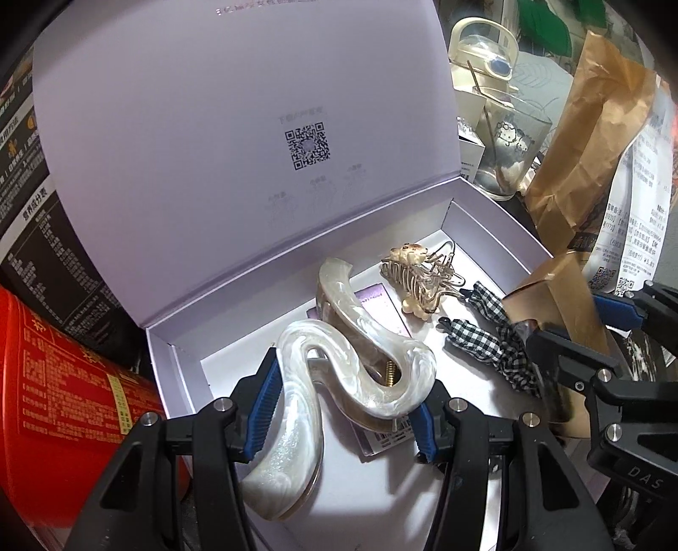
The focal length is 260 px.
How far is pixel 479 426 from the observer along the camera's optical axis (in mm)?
62

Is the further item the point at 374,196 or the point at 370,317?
the point at 374,196

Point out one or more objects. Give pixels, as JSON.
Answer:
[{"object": "red tin", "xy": [55, 404]}, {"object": "black printed pouch", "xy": [33, 220]}]

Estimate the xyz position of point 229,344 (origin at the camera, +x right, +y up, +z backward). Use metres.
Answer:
(-0.069, -0.037, -0.154)

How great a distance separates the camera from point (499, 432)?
0.062 meters

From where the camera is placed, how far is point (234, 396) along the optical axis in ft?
0.258

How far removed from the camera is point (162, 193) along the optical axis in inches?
3.22

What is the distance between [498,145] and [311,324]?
0.927 ft

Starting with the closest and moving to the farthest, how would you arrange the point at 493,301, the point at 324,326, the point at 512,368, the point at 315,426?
the point at 315,426 → the point at 324,326 → the point at 512,368 → the point at 493,301

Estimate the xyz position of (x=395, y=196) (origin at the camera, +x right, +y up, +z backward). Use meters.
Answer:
(0.034, 0.053, -0.143)

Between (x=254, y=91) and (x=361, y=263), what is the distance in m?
0.120

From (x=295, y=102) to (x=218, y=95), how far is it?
1.31 inches

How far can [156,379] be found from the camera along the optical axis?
0.090m

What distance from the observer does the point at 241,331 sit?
15.0cm

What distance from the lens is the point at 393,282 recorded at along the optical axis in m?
0.174

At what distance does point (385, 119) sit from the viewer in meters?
0.113

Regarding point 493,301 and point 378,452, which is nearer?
point 378,452

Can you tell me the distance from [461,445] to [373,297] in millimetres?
116
